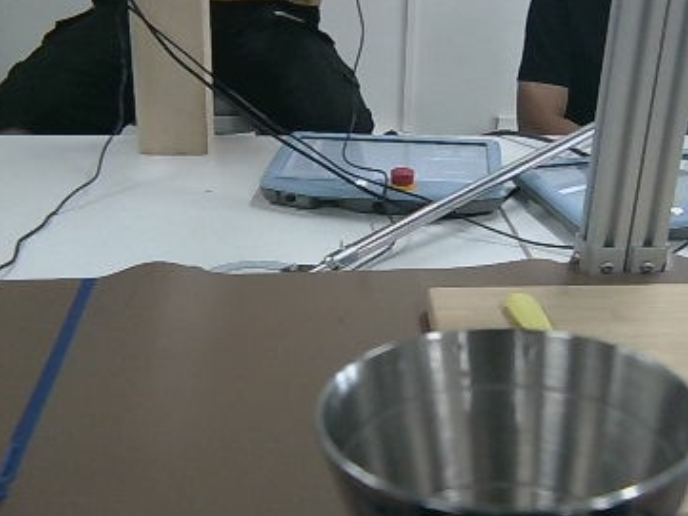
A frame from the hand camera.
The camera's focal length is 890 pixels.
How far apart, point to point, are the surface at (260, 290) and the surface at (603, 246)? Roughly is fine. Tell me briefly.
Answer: roughly 10 in
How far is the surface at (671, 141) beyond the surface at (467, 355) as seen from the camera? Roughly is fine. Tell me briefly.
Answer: Close to 15 in.
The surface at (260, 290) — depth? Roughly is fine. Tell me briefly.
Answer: It's about 26 in away.
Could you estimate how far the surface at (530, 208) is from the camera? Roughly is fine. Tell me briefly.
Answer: 43 in or so.
